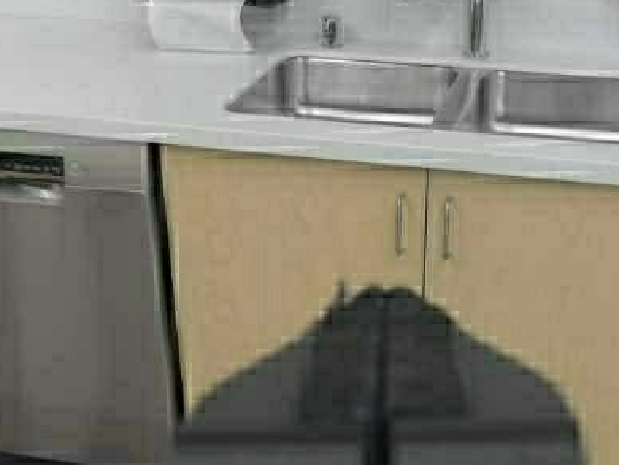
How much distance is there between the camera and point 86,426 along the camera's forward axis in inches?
78.16

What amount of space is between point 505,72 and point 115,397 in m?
0.941

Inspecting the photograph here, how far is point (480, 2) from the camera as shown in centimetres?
190.8

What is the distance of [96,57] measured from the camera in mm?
1975

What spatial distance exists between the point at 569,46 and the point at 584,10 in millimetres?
77

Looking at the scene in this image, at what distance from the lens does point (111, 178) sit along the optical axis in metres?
1.718

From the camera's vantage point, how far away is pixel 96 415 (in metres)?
1.964

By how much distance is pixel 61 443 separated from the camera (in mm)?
2025

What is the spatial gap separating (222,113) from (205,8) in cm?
34.8

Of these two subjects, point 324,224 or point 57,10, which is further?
point 57,10

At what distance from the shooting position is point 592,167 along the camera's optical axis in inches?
57.09

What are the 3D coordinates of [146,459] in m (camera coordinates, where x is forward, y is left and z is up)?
(1.978, 0.305, -0.430)

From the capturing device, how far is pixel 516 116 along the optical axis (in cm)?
193.0

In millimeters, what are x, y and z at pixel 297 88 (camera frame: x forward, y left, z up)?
(2016, 22, 281)

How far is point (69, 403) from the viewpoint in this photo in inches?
77.68

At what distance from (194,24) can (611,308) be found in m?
0.942

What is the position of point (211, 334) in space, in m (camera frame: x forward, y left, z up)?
(1.812, 0.168, -0.177)

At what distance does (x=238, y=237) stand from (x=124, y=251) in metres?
0.208

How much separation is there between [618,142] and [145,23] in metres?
1.011

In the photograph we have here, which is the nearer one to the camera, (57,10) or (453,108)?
(453,108)
